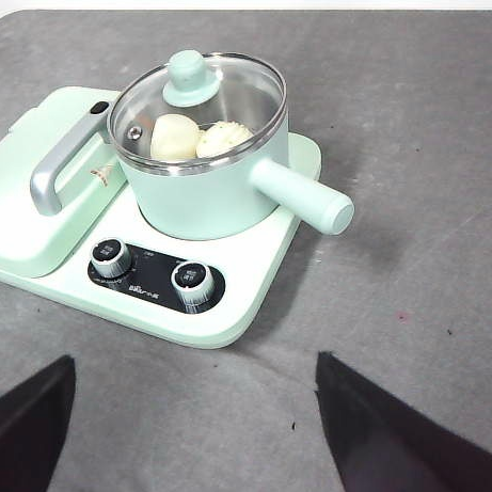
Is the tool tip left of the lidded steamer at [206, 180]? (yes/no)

yes

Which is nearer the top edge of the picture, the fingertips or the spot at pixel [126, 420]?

the fingertips

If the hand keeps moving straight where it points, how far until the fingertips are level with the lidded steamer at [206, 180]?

0.270 metres

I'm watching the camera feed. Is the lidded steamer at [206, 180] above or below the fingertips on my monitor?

above

